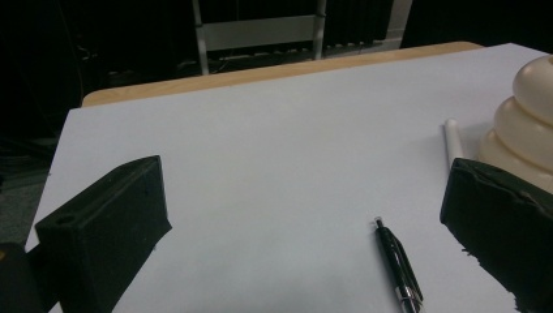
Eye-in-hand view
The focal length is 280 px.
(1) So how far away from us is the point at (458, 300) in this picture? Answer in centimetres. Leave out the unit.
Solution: 17.0
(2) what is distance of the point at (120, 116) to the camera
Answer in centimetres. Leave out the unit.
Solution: 33.4
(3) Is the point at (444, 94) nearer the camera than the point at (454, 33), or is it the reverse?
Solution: point at (444, 94)
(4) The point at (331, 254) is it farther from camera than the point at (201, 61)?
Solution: No
